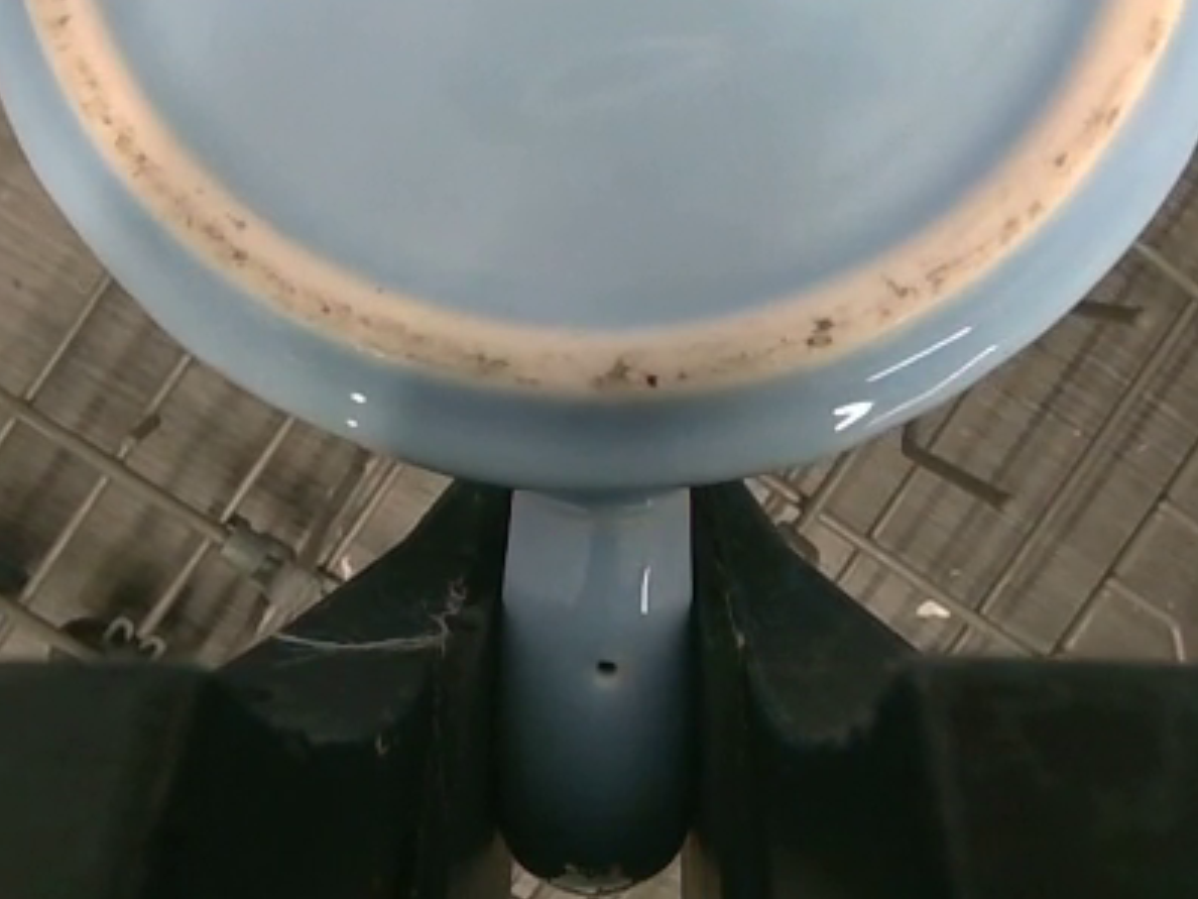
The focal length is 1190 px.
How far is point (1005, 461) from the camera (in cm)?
35.7
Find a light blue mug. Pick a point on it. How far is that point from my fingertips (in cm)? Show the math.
Where the fingertips would meet: pixel (595, 482), depth: about 14.9 cm
Light blue mug: pixel (606, 52), depth: about 8.3 cm
Ahead = object depth - fingertip depth = 8.3 - 14.9 = -6.6 cm
Right of the fingertips: about 0.2 cm
Down from the fingertips: about -3.7 cm
Straight-line distance = sqrt(ahead^2 + right^2 + down^2) = sqrt((-6.6)^2 + 0.2^2 + (-3.7)^2) = 7.6 cm
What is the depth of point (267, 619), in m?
0.32
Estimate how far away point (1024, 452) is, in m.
0.36
